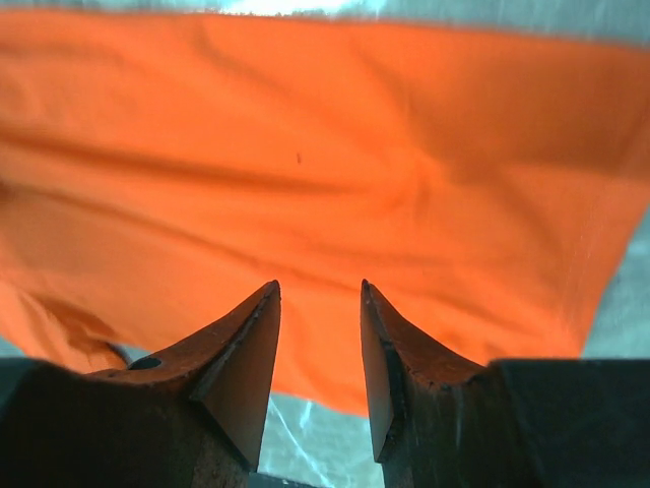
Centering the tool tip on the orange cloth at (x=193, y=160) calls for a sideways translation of 0.075 m left.
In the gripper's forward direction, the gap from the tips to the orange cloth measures 0.100 m.
